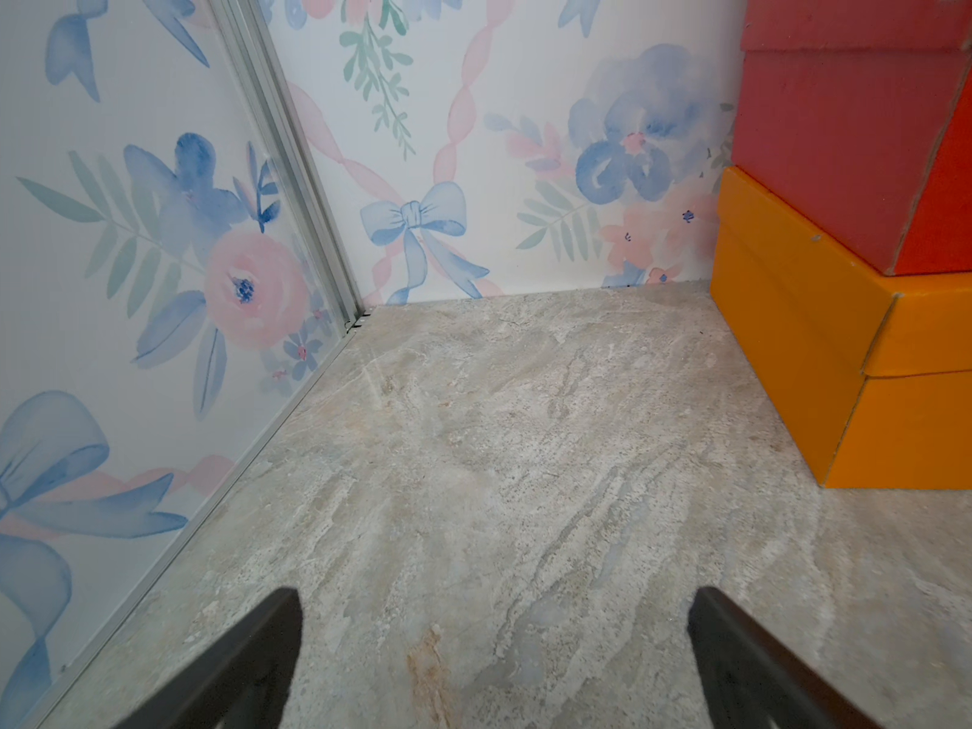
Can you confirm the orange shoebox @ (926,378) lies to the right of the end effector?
Yes

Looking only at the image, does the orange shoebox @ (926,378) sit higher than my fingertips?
Yes

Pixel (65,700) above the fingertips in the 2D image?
No

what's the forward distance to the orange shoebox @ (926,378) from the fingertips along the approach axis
10.7 centimetres

